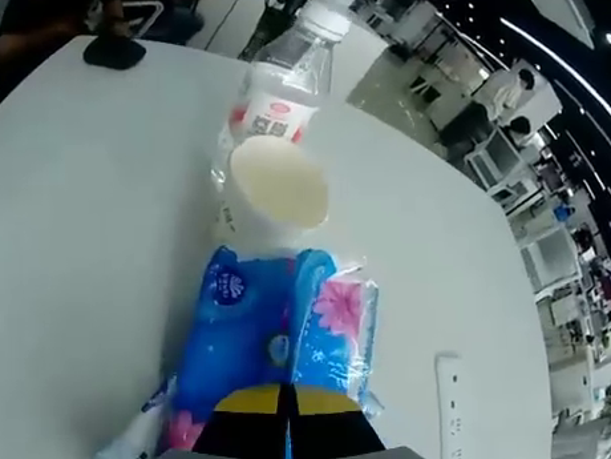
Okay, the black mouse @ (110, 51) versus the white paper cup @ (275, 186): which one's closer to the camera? The white paper cup.
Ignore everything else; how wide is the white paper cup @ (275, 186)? 65 mm.
